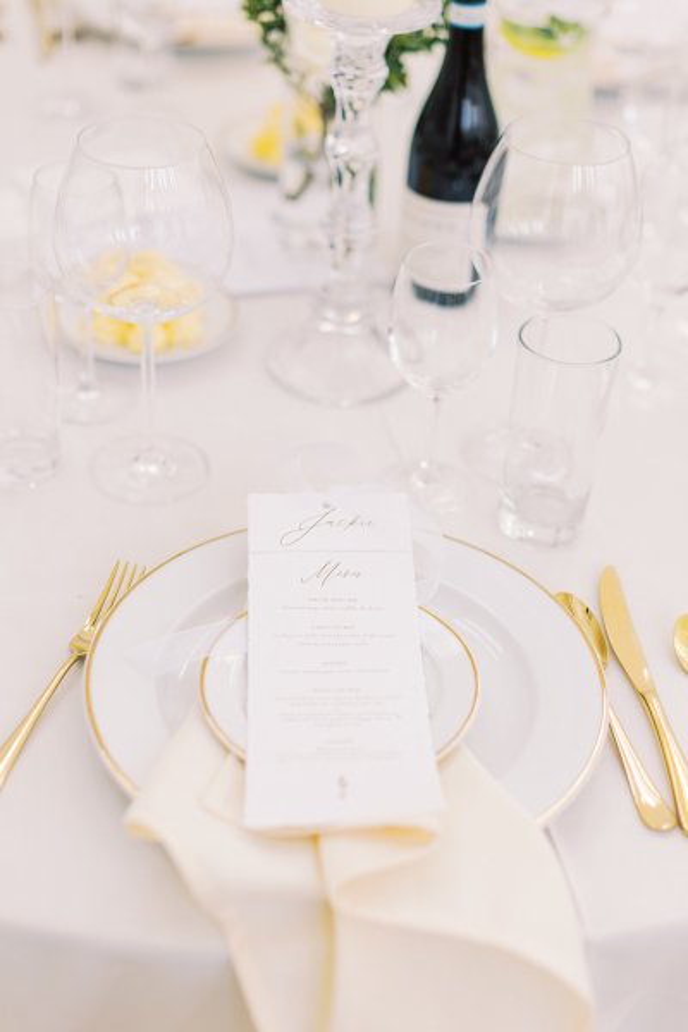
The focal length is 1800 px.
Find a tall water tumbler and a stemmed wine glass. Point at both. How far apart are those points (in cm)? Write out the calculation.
Tall water tumbler: pixel (556, 425), depth ≈ 109.5 cm
Stemmed wine glass: pixel (145, 265), depth ≈ 103.7 cm
Gap in the image plane ≈ 26.0 cm
Depth gap = 109.5 − 103.7 = 5.8 cm
Total distance = √(gap in the image plane² + depth gap²) = √(26.0² + 5.8²) = 26.6 cm
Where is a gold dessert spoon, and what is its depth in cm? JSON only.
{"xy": [620, 737], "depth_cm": 92.5}
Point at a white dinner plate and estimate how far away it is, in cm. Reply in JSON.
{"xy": [473, 599], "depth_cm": 97.2}
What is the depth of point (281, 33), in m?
1.29
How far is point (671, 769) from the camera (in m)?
0.91
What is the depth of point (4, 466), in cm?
109.0
